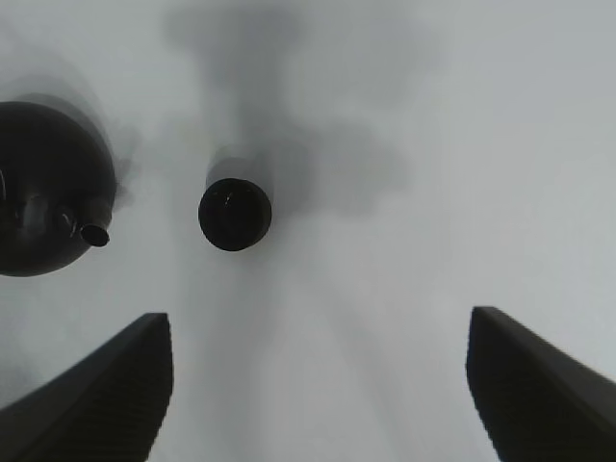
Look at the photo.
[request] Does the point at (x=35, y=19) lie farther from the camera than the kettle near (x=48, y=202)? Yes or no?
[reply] yes
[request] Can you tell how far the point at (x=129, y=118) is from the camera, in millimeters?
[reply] 366 millimeters
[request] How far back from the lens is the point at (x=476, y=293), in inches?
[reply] 12.1 inches
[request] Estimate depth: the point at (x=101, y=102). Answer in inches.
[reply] 14.6 inches
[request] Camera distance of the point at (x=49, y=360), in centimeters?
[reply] 39.7 centimeters
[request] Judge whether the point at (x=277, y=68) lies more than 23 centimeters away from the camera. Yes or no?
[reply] yes
